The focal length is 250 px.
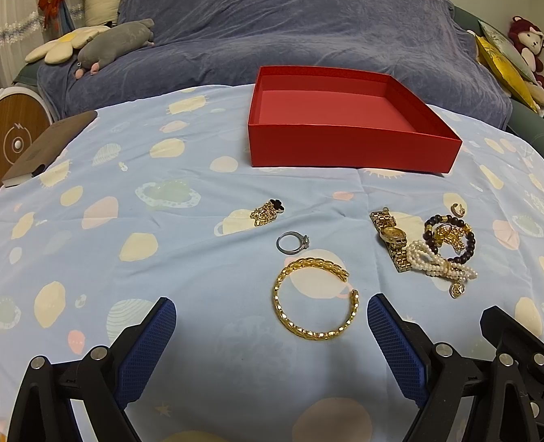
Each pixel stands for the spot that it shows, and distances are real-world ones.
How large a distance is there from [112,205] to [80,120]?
0.34m

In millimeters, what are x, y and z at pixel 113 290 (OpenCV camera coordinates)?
(-121, 51, 159)

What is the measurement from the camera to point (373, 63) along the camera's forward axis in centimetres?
72.9

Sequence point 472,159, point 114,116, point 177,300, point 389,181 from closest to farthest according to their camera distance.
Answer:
point 177,300 < point 389,181 < point 472,159 < point 114,116

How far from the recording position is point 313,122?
0.33 m

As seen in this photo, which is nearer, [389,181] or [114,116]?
[389,181]

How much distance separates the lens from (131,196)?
229 millimetres

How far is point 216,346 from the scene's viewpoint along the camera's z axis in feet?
0.46

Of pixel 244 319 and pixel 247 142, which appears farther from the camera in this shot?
pixel 247 142

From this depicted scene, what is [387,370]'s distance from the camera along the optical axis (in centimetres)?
12.5

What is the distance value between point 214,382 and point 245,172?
192 mm

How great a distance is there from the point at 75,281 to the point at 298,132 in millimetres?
242

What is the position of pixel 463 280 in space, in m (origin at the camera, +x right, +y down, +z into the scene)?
(0.159, 0.047, 0.160)

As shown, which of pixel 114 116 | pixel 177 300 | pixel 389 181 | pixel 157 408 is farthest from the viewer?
pixel 114 116

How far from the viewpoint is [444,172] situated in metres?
0.25

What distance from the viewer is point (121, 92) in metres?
0.77

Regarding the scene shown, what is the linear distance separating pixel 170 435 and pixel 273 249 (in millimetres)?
151

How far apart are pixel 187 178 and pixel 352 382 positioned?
0.23 m

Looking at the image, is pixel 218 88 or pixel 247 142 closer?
pixel 247 142

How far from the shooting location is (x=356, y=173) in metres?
0.25

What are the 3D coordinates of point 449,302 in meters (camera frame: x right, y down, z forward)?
(0.139, 0.062, 0.153)

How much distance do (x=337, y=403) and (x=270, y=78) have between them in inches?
17.76

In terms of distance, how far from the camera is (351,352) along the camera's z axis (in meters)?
0.14
